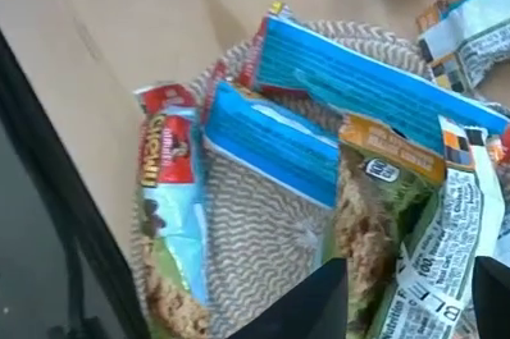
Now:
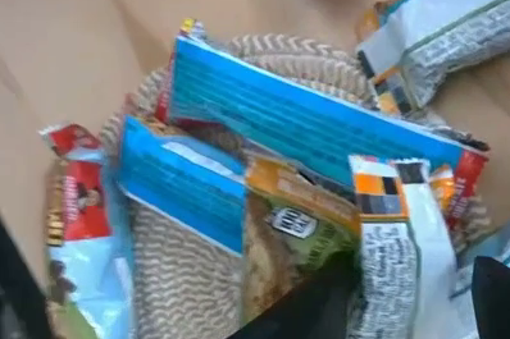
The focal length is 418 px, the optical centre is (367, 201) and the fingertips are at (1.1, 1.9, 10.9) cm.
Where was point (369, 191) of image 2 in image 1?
[451, 144]
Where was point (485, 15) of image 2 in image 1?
out of view
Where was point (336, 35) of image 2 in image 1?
[397, 26]
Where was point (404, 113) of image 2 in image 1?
[458, 92]
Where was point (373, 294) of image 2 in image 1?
[448, 225]
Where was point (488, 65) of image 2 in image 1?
out of view
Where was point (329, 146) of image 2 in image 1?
[402, 113]
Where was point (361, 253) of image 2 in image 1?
[445, 191]
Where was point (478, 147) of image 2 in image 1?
out of view
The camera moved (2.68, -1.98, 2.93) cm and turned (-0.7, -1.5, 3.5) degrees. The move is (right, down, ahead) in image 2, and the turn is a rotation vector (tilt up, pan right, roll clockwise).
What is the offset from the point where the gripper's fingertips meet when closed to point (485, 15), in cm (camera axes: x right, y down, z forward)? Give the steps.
Same point in image 1: out of view, so can't triangulate
Depth by eye ≈ 12.8 cm
Right of the camera = (x − centre x) × depth / focal length = (485 − 367) × 12.8 / 418 = 3.6 cm
Down from the camera = (y − centre y) × depth / focal length = (15 − 201) × 12.8 / 418 = -5.7 cm
From the fingertips = (right, down, depth) − fingertips = (3.6, -5.7, 12.8) − (1.1, 1.9, 10.9) = (2.5, -7.6, 1.9) cm
Between the fingers? no
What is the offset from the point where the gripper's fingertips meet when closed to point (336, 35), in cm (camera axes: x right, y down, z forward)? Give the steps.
Same point in image 1: (397, 26)
Lens distortion: small
Without the rotation = (397, 26) rotated by (0.7, 1.5, -3.5) degrees = (397, 18)
Disparity in x = 397 − 336 = 61 px
Pixels from centre = 397 − 367 = 30 px
Depth = (focal length × move right − pixels from centre × move ahead) / disparity = (418 × 2.68 − 30 × 2.93) / 61 = (1120.24 − 87.9) / 61 = 1032.34 / 61 = 16.9 cm
Right of the camera = (x − centre x) × depth / focal length = (336 − 367) × 16.9 / 418 = -1.3 cm
Down from the camera = (y − centre y) × depth / focal length = (35 − 201) × 16.9 / 418 = -6.7 cm
From the fingertips = (right, down, depth) − fingertips = (-1.3, -6.7, 16.9) − (1.1, 1.9, 10.9) = (-2.4, -8.6, 6.0) cm
Between the fingers? no
